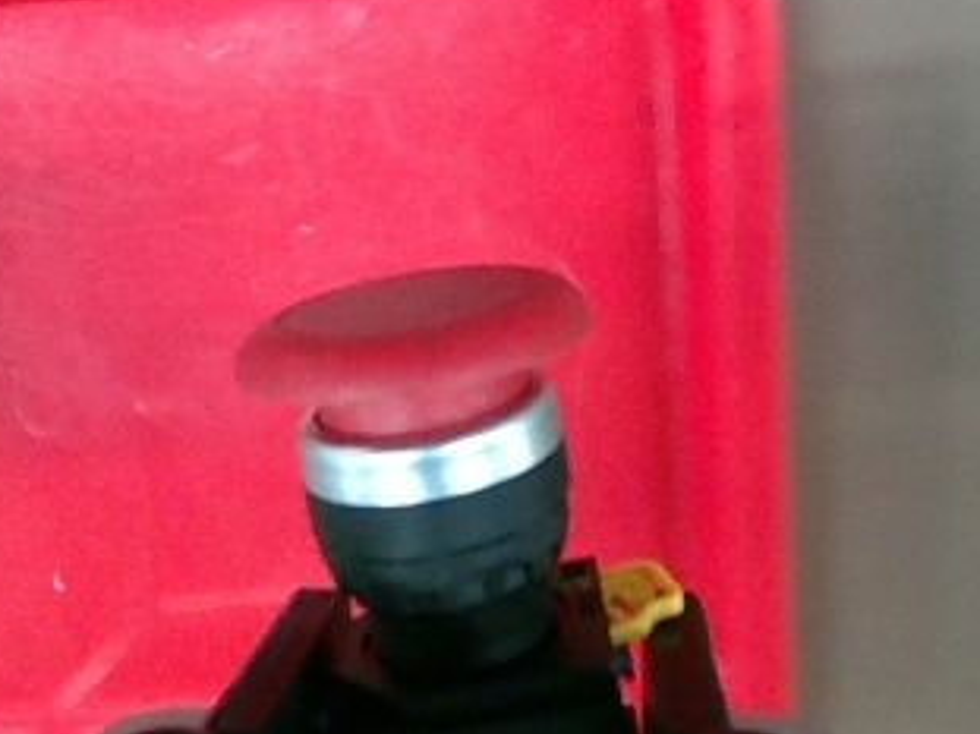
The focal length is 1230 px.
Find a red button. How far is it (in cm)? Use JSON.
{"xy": [417, 341], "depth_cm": 12.7}
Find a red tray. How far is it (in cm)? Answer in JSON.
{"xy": [184, 105], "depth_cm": 30.6}
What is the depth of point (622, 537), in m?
0.336
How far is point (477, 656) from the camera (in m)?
0.131
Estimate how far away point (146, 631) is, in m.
0.352
